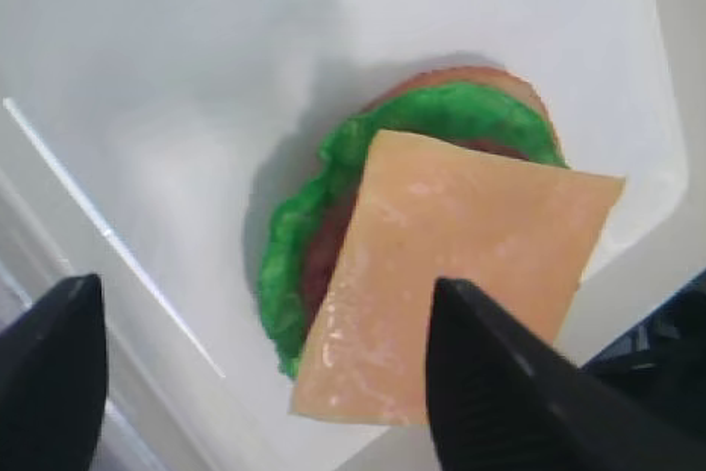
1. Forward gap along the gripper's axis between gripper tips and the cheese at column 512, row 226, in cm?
8.5 cm
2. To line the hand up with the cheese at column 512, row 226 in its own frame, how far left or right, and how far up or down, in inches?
right by 2.8 in / down by 1.2 in
